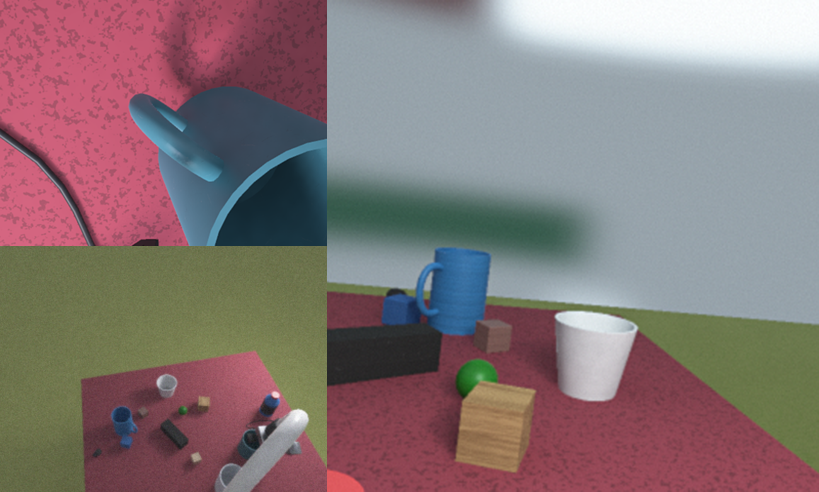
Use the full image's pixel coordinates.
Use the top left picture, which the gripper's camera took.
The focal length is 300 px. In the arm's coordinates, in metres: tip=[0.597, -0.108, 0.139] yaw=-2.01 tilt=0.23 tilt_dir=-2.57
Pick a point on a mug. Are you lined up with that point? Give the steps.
Mug: pixel (245, 154)
Spot straight below the gripper: (204, 132)
Error right in the image ≈ -0.010 m, ignoring height (the point only appears right of the landing spot because of the viewpoint)
Error up in the image ≈ 0.019 m, ignoring height (the point only appears below the landing spot because of the viewpoint)
Image right, in the arm's axes = (cos(yaw), sin(yaw)) = (cos(-2.01), sin(-2.01)) = (-0.425, -0.905)
Image up, in the arm's axes = (-sin(yaw), cos(yaw)) = (0.905, -0.425)
Move = error right × image right + error up × image up = -0.010 × (-0.425, -0.905) + 0.019 × (0.905, -0.425) = (0.021, 0.001) m
Target = tip + move = (0.597, -0.108) + (0.021, 0.001) = (0.618, -0.107) m
Distance to move = √(0.021² + 0.001²) = 0.021 m
Lined up (within 0.02 m)? 0.021 ≥ 0.02, so no
